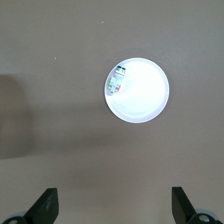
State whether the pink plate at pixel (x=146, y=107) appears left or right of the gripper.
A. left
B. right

B.

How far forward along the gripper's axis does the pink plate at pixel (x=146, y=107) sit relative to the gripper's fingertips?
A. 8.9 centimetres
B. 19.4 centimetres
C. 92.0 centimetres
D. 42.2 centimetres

D.

